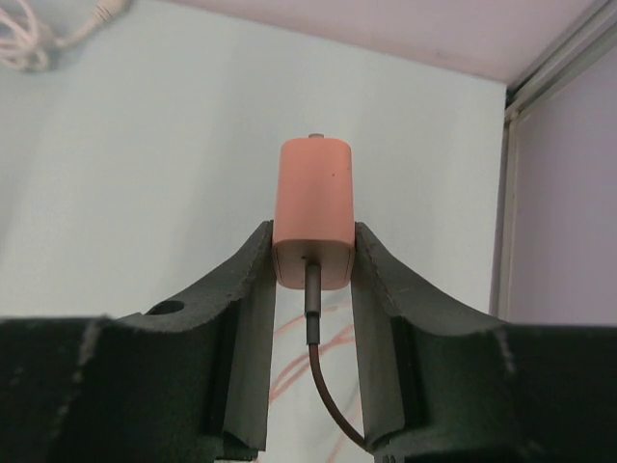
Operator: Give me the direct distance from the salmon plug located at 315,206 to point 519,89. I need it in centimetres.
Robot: 41
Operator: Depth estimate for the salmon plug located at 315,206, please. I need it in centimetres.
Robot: 14
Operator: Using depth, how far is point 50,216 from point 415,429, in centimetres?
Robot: 43
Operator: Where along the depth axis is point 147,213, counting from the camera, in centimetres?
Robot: 39
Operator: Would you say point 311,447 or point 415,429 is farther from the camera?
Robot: point 311,447
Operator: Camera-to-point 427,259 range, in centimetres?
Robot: 42
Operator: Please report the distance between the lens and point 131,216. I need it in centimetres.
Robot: 39
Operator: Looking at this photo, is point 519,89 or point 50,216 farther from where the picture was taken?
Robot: point 519,89
